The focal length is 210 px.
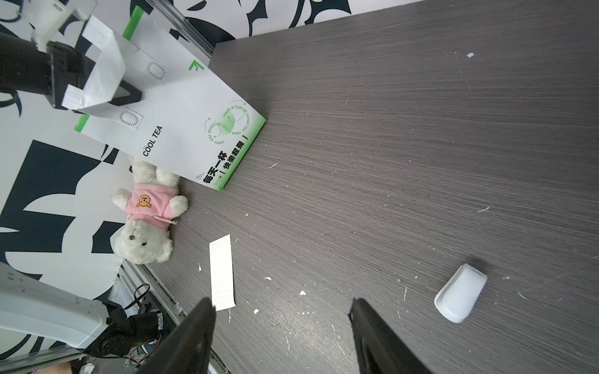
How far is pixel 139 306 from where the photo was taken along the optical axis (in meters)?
0.577

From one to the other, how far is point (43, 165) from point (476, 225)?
900 millimetres

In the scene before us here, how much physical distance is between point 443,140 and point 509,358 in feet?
0.781

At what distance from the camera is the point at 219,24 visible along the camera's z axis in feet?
2.126

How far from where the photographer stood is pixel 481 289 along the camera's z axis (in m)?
0.220

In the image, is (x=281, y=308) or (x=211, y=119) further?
(x=211, y=119)

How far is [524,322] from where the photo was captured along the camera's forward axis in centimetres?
21.4

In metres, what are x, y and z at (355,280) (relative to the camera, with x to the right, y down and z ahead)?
(0.100, 0.129, 0.312)

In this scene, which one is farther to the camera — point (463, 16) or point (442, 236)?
point (463, 16)

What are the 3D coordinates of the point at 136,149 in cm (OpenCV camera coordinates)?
(-26.4, -6.3, 36.4)

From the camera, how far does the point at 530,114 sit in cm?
24.9

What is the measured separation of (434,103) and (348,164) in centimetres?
14.7

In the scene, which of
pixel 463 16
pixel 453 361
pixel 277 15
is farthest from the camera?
pixel 277 15

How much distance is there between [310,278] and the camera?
1.154 feet

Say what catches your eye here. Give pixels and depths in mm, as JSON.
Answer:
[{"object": "plush bear", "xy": [145, 223], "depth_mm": 550}]

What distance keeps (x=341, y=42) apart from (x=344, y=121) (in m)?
0.177

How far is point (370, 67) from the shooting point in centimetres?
38.5

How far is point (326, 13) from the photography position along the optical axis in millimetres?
472
